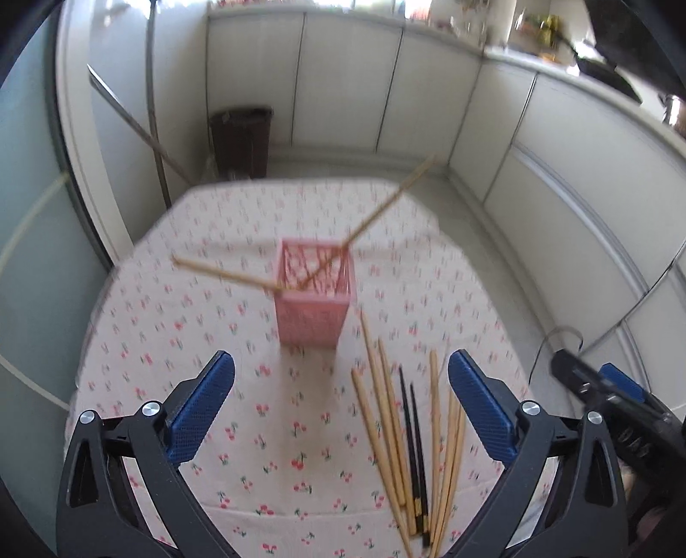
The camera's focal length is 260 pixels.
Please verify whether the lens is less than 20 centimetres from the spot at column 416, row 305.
No

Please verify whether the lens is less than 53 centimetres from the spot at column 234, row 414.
Yes

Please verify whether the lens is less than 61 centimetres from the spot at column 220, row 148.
No

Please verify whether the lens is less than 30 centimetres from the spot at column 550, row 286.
No

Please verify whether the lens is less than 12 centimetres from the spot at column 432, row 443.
No

